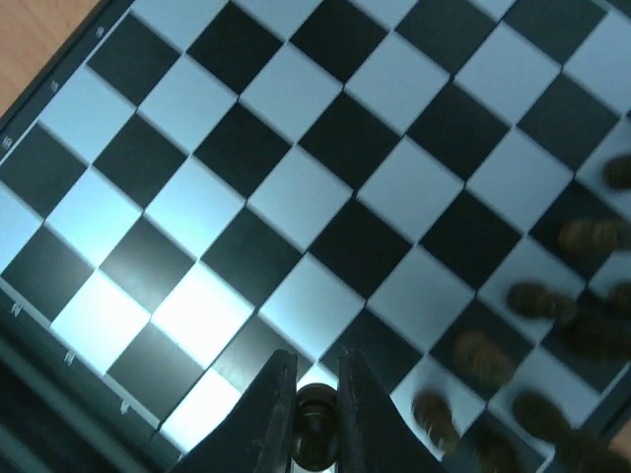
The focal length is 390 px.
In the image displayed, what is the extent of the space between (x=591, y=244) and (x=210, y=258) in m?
0.146

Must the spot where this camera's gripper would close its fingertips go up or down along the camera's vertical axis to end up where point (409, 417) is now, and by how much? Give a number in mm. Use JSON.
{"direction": "down", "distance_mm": 40}

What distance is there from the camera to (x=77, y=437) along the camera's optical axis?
0.163 m

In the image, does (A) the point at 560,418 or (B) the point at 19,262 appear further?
(B) the point at 19,262

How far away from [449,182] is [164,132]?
0.122 meters

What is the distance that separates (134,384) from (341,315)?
0.092m

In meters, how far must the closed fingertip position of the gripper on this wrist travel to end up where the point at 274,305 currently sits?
0.067

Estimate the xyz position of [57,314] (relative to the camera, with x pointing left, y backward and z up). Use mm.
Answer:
(111, -164, -34)

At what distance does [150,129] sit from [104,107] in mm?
23

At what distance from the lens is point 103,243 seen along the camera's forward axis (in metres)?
0.164

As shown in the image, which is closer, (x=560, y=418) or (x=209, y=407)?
(x=560, y=418)

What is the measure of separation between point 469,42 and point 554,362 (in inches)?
5.33

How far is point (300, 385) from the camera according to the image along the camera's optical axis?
15.8 cm

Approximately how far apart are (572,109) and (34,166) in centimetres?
23.0

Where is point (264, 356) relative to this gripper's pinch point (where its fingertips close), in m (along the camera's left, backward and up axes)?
(0.022, -0.063, -0.016)

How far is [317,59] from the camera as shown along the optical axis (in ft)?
0.533

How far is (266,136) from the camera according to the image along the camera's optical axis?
0.162 m

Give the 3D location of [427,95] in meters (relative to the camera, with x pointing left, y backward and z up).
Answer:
(-0.046, -0.160, 0.059)

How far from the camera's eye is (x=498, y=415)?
0.504 ft

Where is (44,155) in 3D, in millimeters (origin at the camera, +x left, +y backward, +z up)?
(118, -167, 35)

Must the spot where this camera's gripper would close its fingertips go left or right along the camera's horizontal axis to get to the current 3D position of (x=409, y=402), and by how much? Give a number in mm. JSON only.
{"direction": "right", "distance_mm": 37}

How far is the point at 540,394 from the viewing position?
0.496 feet

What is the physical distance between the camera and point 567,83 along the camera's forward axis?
158 mm

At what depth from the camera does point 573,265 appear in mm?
155
